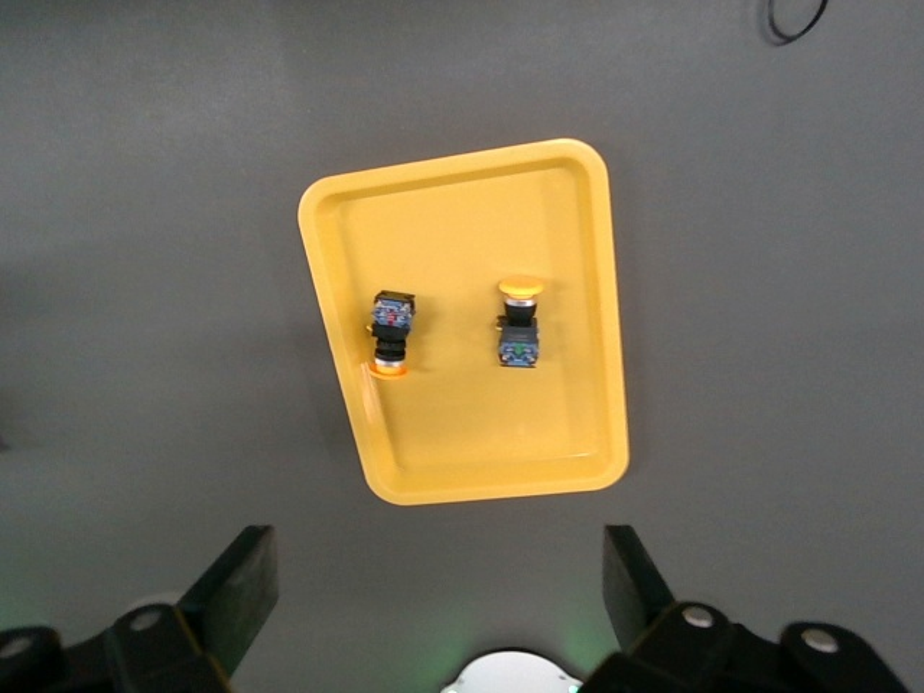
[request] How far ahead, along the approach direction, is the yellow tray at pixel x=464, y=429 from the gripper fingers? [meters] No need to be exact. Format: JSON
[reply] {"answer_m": 0.40}
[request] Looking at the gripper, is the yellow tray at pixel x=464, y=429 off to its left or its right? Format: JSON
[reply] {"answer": "right"}
